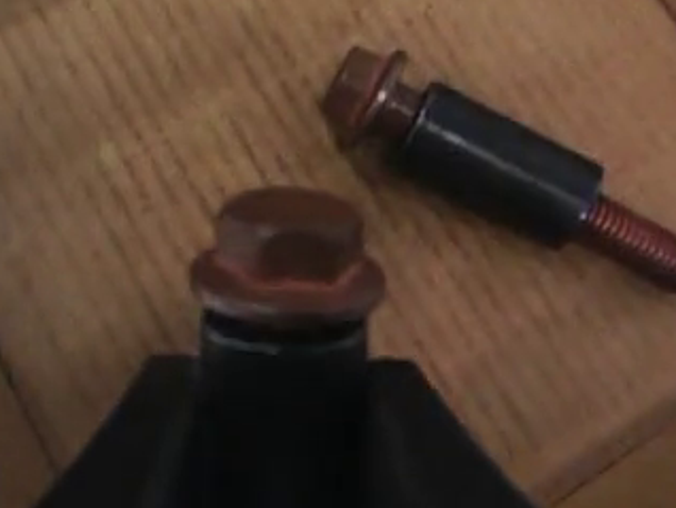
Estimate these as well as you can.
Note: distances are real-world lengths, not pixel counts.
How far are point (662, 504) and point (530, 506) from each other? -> around 9.0 centimetres
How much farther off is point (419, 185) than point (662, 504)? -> around 2.8 centimetres
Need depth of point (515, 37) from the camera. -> around 21.2 centimetres
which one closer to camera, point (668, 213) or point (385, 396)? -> point (385, 396)
